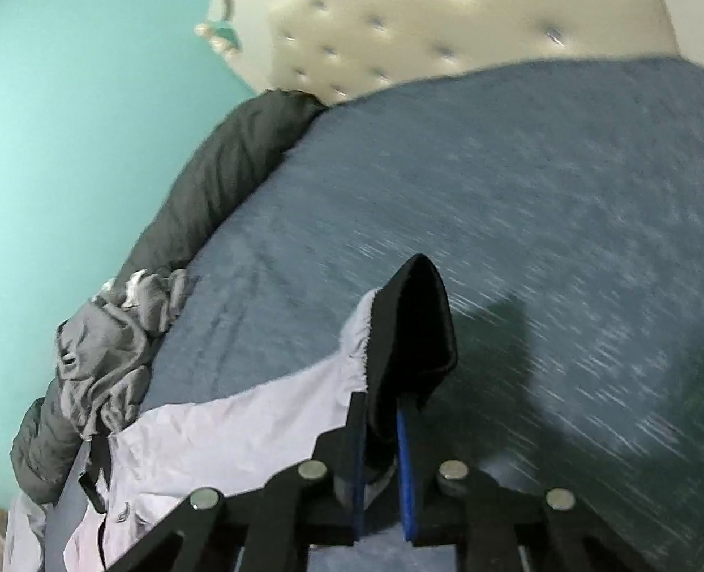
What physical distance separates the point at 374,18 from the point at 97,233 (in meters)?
1.154

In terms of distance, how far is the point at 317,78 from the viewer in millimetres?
770

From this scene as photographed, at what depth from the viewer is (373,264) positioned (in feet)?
1.079

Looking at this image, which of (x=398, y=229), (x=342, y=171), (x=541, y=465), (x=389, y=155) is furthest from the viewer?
(x=342, y=171)

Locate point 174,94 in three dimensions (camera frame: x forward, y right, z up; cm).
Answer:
(100.2, -65.5, 70.2)

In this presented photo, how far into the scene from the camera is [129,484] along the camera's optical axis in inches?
15.33

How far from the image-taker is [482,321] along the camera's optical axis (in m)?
0.204

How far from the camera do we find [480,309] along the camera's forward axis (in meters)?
0.211

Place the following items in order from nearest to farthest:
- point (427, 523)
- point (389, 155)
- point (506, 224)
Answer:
point (427, 523), point (506, 224), point (389, 155)

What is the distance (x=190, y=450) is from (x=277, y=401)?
160 millimetres

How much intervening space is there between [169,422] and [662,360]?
0.529 meters

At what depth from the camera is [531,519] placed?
5.6cm

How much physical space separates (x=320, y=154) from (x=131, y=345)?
59.9cm

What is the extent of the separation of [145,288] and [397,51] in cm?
74.5

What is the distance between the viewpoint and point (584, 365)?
142 millimetres

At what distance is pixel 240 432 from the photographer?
31.1cm

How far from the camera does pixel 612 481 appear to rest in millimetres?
100

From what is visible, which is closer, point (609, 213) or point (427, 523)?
point (427, 523)

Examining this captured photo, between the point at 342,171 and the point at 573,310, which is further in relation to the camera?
the point at 342,171

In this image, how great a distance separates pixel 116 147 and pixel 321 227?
1.046m

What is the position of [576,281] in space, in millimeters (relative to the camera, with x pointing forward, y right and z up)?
(170, 129, 5)

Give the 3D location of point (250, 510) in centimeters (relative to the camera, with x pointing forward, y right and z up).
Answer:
(6.6, -2.5, -5.1)

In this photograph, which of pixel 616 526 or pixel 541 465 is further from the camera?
pixel 541 465
